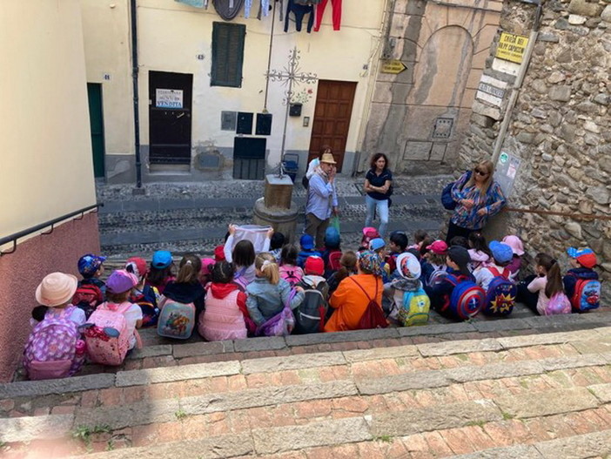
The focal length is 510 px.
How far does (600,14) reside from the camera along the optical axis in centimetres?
510

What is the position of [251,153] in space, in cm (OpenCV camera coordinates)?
(-117, -163, 1087)

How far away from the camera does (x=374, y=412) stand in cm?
314

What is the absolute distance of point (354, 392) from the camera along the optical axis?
330 centimetres

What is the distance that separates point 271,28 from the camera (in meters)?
9.87

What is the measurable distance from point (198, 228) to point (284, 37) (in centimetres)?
425

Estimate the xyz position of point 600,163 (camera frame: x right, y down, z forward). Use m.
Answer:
(3.03, -0.68, 5.19)

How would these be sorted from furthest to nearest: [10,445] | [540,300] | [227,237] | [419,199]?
[419,199] > [227,237] > [540,300] > [10,445]

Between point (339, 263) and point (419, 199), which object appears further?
point (419, 199)

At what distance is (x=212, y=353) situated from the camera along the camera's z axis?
3832 mm

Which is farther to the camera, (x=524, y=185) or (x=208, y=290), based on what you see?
(x=524, y=185)

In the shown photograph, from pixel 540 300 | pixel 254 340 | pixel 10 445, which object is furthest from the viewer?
pixel 540 300

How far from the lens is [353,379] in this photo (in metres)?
3.45

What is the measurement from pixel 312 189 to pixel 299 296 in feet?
9.65

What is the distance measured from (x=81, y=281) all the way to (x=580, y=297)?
457cm

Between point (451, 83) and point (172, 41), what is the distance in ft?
19.8

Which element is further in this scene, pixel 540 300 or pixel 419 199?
pixel 419 199

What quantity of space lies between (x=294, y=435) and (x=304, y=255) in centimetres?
262

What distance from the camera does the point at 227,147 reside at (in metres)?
10.7

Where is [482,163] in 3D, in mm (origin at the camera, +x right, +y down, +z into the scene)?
(2170, -811, 6191)

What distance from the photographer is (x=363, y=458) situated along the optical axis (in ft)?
9.05

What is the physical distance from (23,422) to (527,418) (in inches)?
117

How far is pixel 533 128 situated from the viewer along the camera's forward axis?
19.9 ft
